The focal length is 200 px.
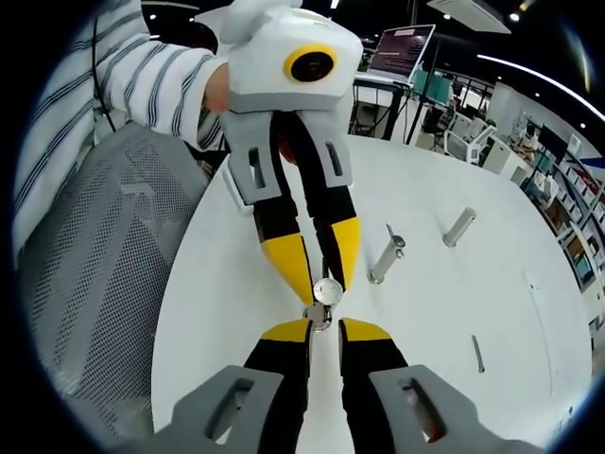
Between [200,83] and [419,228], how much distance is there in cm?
32.2

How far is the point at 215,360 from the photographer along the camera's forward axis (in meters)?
0.13

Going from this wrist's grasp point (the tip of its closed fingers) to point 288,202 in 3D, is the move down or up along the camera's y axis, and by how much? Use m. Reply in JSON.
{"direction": "up", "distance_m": 0.078}

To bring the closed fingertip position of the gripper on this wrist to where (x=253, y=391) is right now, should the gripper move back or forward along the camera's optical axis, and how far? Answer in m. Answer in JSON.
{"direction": "back", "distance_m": 0.078}

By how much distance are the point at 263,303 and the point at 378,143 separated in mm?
478

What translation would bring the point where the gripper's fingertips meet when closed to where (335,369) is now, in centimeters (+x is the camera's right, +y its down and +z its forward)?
(1.3, 5.6, 1.6)

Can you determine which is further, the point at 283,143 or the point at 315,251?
the point at 315,251

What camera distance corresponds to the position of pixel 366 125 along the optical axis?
222.0 centimetres

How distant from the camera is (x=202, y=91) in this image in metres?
0.12

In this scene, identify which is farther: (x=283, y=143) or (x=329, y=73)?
(x=283, y=143)

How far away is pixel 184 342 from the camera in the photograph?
0.446ft

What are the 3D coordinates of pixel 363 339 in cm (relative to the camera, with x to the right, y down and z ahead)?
(2.3, 5.1, 8.4)

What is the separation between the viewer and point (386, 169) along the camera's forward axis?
1.238ft

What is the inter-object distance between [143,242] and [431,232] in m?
0.40

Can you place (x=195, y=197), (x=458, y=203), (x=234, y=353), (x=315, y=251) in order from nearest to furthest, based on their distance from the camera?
(x=234, y=353), (x=315, y=251), (x=195, y=197), (x=458, y=203)

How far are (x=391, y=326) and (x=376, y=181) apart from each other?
0.831ft

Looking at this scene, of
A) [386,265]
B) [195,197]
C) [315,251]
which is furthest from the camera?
[195,197]

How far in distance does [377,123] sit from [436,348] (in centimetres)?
240.5

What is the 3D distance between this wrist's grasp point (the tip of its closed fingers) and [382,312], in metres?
0.09

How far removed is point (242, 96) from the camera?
3.40 inches

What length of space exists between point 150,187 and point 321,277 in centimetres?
24.9

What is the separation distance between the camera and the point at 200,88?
11.9 centimetres

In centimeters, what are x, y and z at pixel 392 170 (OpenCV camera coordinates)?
(15.9, -12.6, 37.8)

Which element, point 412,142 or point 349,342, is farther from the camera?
point 412,142

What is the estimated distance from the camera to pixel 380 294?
0.641 ft

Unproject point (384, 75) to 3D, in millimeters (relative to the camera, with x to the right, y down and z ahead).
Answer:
(239, -543, 508)

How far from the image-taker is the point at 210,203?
26.2cm
